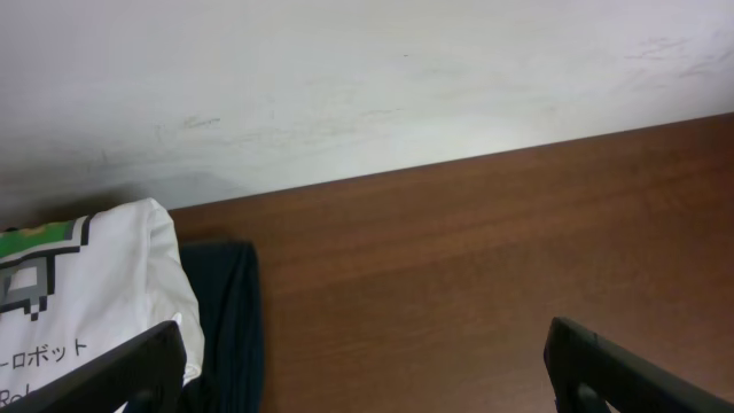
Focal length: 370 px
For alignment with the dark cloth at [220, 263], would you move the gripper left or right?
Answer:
left
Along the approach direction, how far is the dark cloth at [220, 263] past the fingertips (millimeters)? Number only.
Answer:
294
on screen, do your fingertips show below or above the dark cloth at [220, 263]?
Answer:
below
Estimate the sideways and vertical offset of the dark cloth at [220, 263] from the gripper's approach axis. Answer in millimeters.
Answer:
left by 175; down by 181
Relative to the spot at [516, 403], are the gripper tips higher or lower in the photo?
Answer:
higher
